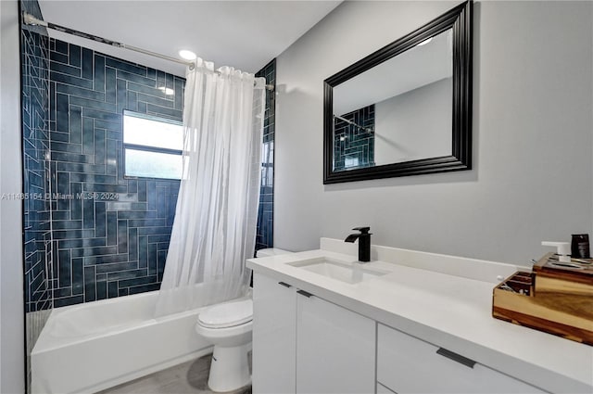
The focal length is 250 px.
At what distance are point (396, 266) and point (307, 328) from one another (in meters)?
0.56

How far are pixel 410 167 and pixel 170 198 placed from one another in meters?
2.27

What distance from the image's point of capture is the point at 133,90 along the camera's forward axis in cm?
241

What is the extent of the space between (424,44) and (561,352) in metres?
1.30

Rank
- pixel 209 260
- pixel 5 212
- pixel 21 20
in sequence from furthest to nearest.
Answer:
1. pixel 209 260
2. pixel 21 20
3. pixel 5 212

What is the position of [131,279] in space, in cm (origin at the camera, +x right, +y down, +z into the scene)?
(-156, 78, 240)

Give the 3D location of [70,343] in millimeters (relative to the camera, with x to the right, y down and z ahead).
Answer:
(-1410, 915, 1593)

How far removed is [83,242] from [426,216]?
265 centimetres

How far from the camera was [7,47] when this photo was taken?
116 cm

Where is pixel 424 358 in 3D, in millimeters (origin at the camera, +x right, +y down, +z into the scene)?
(331, 416, 658)

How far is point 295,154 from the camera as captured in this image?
6.81ft

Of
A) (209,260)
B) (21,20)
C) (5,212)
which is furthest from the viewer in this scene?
(209,260)

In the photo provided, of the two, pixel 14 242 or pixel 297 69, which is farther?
pixel 297 69

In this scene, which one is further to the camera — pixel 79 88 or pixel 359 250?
pixel 79 88

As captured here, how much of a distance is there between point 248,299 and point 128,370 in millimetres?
900

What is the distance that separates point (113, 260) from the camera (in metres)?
2.32

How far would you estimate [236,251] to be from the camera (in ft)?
7.00

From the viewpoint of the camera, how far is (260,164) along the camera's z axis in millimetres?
2232

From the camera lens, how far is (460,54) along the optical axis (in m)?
1.11

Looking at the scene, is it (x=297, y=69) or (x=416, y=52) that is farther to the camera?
(x=297, y=69)

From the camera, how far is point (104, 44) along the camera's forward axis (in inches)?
84.4

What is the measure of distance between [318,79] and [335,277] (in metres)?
1.39

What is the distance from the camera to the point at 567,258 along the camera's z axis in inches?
26.9
